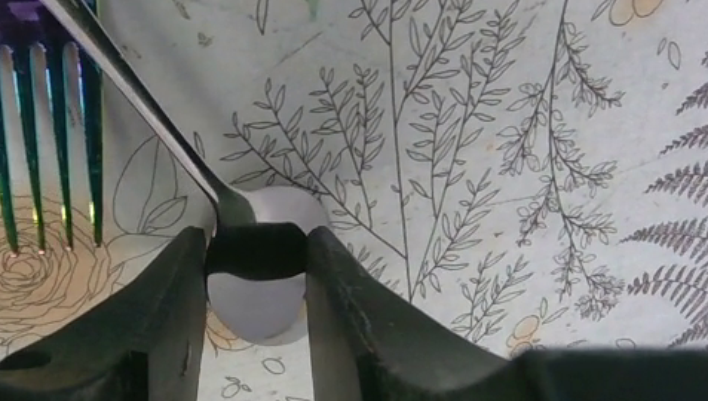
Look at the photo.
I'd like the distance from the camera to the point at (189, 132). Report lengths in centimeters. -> ~14cm
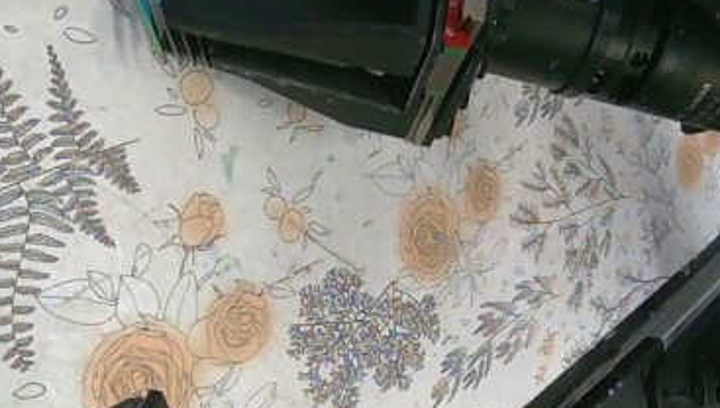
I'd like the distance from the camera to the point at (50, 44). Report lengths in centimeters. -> ~26cm
